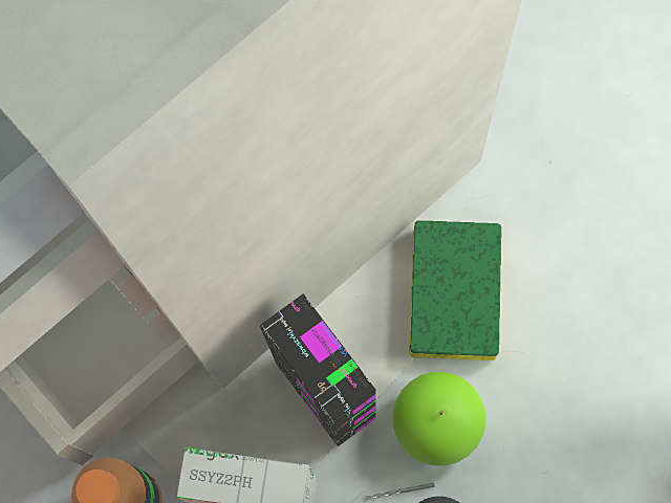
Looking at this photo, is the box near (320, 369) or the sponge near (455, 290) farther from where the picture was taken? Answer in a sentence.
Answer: Out of the box near (320, 369) and the sponge near (455, 290), the one further from the camera is the sponge.
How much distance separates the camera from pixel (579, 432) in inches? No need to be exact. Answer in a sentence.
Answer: From the viewpoint of this photo, pixel (579, 432) is 46 inches away.
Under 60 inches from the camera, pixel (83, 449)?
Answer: Yes.
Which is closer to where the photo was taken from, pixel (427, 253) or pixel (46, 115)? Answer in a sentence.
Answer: Pixel (427, 253) and pixel (46, 115) differ in depth, and the closer of them is pixel (46, 115).
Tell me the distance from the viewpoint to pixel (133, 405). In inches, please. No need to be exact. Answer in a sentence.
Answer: Pixel (133, 405) has a depth from the camera of 44 inches.
